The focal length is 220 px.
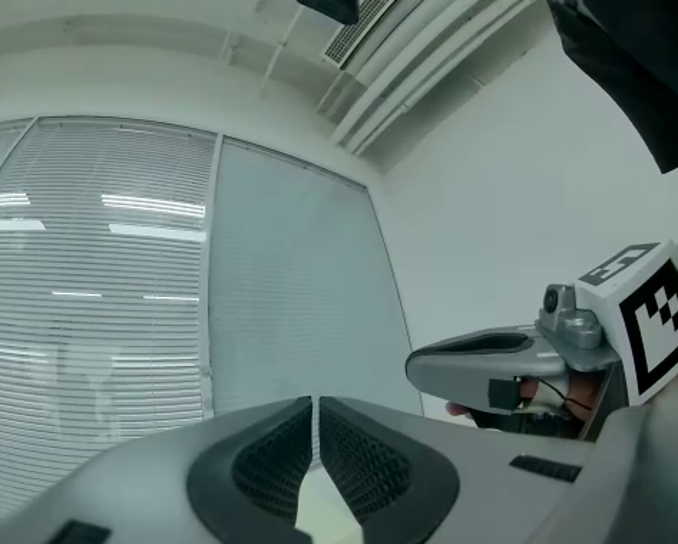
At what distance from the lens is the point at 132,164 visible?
676 millimetres

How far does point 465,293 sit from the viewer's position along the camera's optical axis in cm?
113.3

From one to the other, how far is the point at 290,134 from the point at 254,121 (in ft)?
0.89

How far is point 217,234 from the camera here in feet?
2.64

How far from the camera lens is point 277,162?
122.4cm

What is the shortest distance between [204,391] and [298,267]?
2.110ft

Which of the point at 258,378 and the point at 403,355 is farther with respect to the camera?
the point at 403,355

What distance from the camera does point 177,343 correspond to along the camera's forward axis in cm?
55.2

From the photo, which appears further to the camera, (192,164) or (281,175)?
(281,175)

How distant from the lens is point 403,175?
1.69 metres

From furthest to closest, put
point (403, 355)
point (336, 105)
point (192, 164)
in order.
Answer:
point (336, 105) → point (403, 355) → point (192, 164)

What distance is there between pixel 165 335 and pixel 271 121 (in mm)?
1560

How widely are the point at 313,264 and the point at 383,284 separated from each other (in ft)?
1.62

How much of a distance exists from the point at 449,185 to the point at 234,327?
151.5 cm

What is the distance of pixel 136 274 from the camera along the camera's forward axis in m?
0.55

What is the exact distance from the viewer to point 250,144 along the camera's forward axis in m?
1.15

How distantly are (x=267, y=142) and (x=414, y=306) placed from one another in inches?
54.49

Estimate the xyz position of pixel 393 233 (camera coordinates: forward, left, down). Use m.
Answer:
(1.617, -0.407, -0.292)

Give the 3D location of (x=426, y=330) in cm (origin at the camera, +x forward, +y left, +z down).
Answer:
(122.3, -52.5, 33.9)

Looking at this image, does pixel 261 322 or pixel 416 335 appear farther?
pixel 416 335

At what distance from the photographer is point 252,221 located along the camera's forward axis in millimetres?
941

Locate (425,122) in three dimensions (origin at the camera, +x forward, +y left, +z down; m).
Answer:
(1.639, -0.741, -1.265)

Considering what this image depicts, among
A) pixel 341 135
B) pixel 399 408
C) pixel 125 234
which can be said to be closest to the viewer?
pixel 125 234
